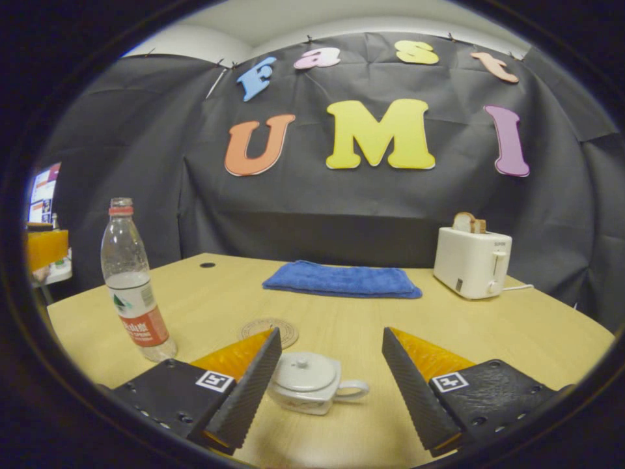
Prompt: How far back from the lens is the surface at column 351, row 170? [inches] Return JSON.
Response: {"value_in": 24.7}

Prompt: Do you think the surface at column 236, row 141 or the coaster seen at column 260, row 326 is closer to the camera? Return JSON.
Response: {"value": "coaster seen at column 260, row 326"}

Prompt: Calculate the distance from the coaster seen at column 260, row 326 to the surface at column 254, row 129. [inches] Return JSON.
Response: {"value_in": 32.5}

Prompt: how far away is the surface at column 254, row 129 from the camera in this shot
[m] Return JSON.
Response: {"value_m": 0.768}

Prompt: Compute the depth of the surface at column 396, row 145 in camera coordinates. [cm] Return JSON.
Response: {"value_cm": 57.1}

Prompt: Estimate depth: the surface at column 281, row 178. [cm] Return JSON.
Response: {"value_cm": 71.5}

